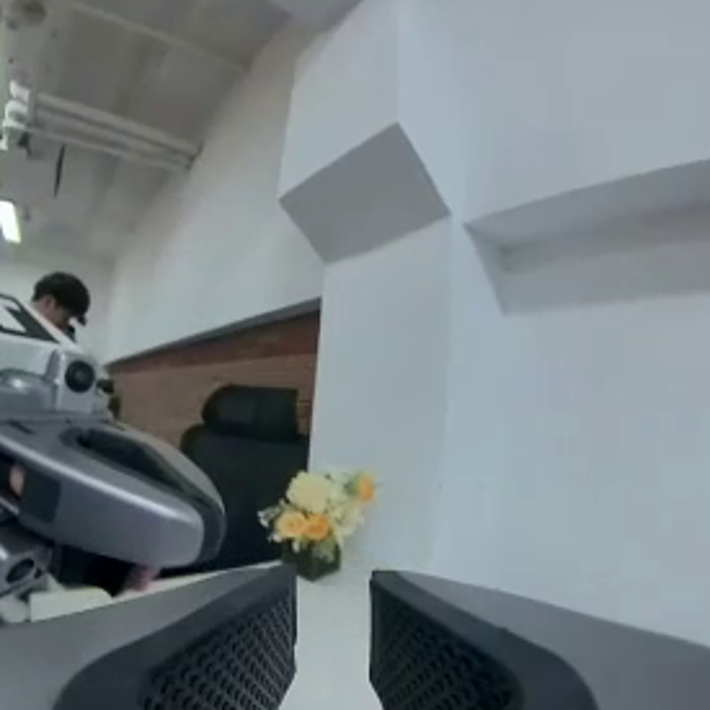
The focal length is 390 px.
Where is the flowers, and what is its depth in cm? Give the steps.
Pixel: (318, 512)
Edge pixels: (282, 498), (354, 534)
Apparent size = sqrt((354 - 282)^2 + (534 - 498)^2) = 80 px
Physical size: about 12.8 cm
Distance = focal length * physical size / apparent size = 390 * 12.8 / 80 = 62.4 cm
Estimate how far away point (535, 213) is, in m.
0.628
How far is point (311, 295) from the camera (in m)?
1.153
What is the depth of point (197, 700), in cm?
6.4
